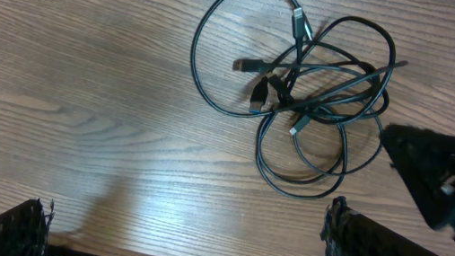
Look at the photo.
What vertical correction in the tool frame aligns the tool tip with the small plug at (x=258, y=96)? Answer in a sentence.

Move 2.2 in down.

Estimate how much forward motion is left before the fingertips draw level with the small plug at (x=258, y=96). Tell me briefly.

9.3 in.

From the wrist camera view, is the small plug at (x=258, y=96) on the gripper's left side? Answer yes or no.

No

